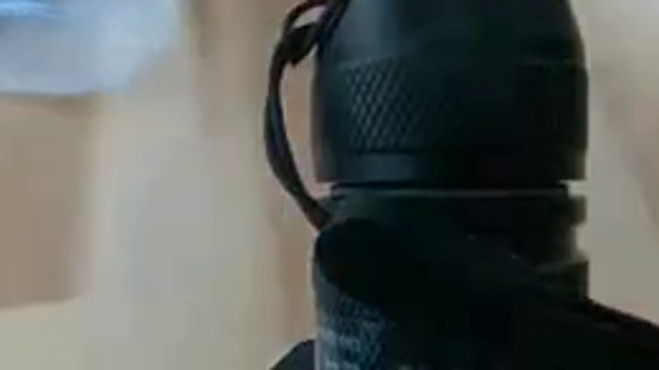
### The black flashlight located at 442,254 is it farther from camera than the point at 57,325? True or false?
false

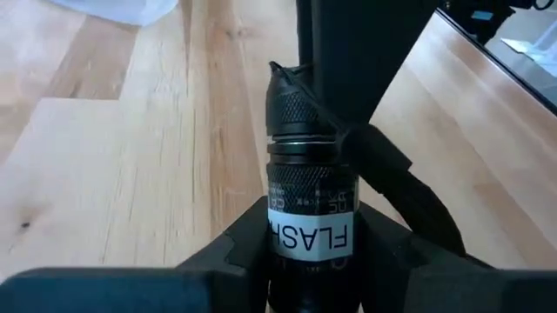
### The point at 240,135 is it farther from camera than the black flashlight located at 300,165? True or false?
true

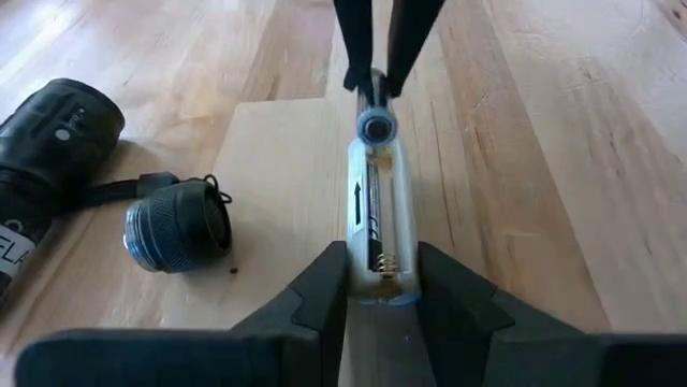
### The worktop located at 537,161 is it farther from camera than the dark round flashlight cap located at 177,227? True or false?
true

